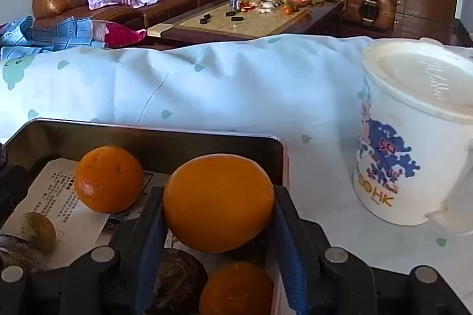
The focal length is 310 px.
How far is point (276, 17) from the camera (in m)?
1.632
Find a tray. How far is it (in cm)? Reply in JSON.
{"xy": [42, 142], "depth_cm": 23.0}
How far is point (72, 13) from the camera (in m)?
2.057
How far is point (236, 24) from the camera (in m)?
1.556
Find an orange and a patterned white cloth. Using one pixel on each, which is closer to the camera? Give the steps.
Orange: at (217, 199), depth ≈ 9.8 cm
Patterned white cloth: at (253, 87), depth ≈ 25.4 cm
Comparison: 9.8 < 25.4
Closer to the camera: orange
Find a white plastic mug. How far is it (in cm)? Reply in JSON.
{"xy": [433, 107], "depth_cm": 11.9}
